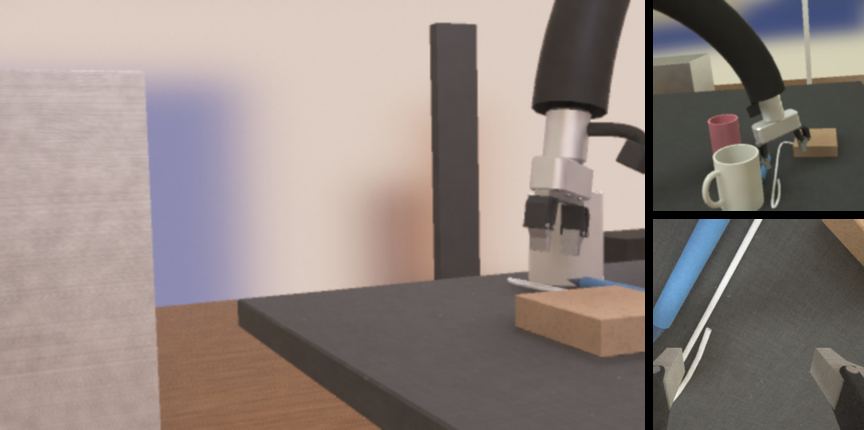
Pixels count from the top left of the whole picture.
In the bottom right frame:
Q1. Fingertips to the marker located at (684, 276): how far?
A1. That's about 6.1 cm.

